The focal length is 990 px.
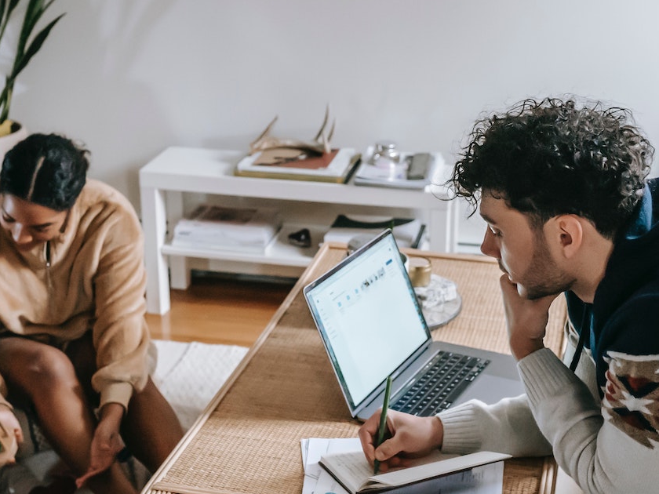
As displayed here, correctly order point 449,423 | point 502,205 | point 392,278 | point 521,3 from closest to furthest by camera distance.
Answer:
point 502,205 → point 449,423 → point 392,278 → point 521,3

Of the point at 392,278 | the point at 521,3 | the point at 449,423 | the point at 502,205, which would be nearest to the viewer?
the point at 502,205

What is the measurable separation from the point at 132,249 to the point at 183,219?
0.99 metres

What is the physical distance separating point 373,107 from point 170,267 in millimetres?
859

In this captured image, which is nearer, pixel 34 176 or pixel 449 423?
pixel 449 423

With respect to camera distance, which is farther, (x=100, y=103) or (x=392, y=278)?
(x=100, y=103)

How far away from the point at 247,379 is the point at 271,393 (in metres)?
0.07

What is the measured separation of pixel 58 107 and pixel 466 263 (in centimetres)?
175

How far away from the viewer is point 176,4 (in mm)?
3170

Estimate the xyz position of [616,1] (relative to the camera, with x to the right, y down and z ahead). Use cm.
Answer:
(85, -72, 290)

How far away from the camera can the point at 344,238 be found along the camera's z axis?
2.99 meters

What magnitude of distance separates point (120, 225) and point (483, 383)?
0.90m

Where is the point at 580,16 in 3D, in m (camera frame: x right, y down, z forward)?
(0.75, -0.69, 2.93)

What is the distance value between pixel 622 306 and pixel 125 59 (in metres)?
2.42

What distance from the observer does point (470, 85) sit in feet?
10.1

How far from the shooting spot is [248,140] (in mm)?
3271

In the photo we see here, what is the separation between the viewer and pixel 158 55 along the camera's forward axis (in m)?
3.24

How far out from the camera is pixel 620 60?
2952mm

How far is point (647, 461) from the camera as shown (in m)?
1.15

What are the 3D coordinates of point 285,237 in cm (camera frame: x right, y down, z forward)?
(-14, -3, 317)

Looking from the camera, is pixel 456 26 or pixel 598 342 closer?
pixel 598 342

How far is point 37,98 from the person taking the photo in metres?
3.37

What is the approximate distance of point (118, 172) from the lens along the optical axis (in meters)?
3.41
